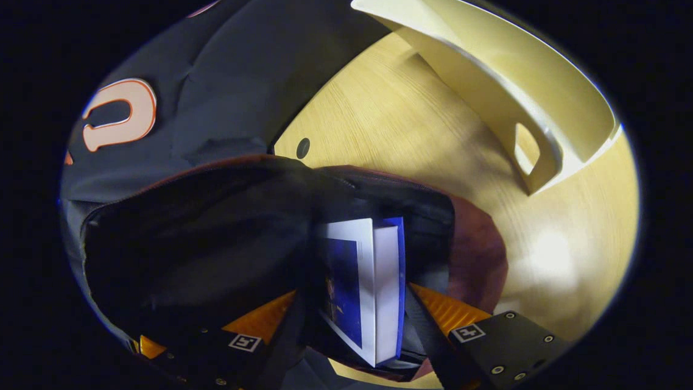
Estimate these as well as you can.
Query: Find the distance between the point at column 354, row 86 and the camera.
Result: 375 mm
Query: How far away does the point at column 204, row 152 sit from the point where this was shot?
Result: 473 mm
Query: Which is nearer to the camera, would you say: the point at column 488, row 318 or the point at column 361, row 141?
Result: the point at column 488, row 318
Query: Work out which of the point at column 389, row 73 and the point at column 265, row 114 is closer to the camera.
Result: the point at column 389, row 73
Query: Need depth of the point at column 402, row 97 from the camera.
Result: 289 mm
